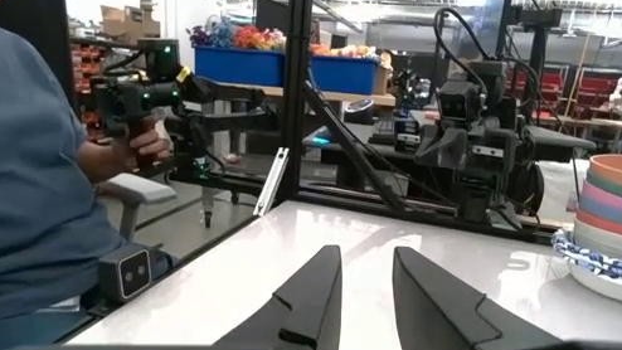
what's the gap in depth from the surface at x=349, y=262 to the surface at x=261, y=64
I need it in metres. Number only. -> 1.429
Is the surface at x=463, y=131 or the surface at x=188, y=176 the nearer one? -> surface at x=463, y=131
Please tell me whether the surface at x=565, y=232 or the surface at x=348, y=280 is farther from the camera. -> surface at x=565, y=232
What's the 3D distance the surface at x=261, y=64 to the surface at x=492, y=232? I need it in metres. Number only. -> 1.543
